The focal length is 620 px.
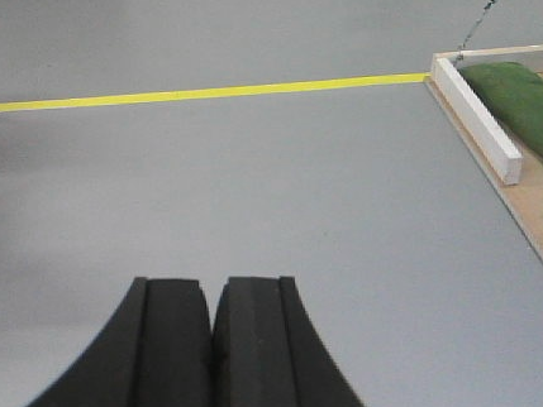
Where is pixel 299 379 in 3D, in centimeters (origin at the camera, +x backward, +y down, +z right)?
(-10.2, 2.8, 0.4)

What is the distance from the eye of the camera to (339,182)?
1.60 metres

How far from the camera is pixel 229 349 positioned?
104 mm

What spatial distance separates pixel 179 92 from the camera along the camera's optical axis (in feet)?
6.44

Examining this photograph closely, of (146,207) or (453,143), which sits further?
(453,143)

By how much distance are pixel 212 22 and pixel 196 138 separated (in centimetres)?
80.7

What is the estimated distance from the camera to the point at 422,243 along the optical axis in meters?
1.43

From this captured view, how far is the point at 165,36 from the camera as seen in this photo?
2302mm

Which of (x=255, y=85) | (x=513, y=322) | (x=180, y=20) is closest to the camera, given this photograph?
(x=513, y=322)

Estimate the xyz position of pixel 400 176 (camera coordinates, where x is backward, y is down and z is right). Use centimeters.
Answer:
(-161.7, -6.9, 32.2)

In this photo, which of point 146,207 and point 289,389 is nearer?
point 289,389

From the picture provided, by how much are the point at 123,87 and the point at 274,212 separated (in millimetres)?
798

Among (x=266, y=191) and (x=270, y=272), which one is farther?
(x=266, y=191)

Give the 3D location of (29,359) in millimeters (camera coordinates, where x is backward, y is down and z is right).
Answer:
(-1192, 298, -460)

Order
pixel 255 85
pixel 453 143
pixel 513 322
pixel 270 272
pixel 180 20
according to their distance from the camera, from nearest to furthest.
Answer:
pixel 513 322 → pixel 270 272 → pixel 453 143 → pixel 255 85 → pixel 180 20

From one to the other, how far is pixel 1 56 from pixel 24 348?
1.38 meters

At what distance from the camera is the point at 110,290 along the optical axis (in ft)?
4.35

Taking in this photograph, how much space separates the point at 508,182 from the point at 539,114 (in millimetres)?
228

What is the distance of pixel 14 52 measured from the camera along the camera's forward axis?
222.2cm

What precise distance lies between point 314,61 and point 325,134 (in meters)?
0.45

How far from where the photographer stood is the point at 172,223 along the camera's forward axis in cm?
148.6

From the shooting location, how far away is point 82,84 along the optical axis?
2.02 metres

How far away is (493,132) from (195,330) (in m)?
1.59
